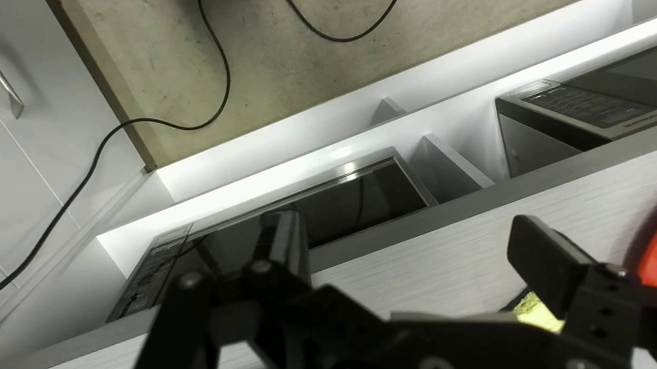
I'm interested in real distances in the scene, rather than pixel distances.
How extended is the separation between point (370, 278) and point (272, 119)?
0.987 metres

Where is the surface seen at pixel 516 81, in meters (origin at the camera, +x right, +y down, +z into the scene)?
(0.354, -0.195, 0.731)

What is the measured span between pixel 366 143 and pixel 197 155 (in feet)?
2.131

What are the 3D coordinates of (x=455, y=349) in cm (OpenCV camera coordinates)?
(2.9, 3.7, 8.7)

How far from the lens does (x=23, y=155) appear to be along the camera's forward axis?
74.9 centimetres

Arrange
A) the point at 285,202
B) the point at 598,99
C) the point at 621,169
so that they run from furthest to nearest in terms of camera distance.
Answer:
the point at 285,202
the point at 598,99
the point at 621,169

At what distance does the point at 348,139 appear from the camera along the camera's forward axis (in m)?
0.768

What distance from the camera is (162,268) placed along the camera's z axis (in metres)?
0.666

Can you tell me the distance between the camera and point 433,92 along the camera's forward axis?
1.145 metres

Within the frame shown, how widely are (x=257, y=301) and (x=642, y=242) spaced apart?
42.7 centimetres

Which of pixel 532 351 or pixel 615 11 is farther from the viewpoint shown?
pixel 615 11

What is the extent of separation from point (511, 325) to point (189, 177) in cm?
124.2

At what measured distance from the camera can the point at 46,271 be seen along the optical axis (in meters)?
0.703

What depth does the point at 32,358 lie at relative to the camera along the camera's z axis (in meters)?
0.423

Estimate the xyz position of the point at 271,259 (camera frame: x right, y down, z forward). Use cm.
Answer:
(-1.8, 2.3, 11.9)

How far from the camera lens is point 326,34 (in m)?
1.181

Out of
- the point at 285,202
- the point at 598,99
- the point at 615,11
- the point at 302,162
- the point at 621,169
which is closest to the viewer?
the point at 621,169

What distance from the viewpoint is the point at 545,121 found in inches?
23.60

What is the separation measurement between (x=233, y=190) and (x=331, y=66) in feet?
1.988

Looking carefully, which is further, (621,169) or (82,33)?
(82,33)

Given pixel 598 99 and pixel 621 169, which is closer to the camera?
pixel 621 169

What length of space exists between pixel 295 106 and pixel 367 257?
3.188 feet

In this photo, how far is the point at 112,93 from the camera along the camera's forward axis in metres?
1.199
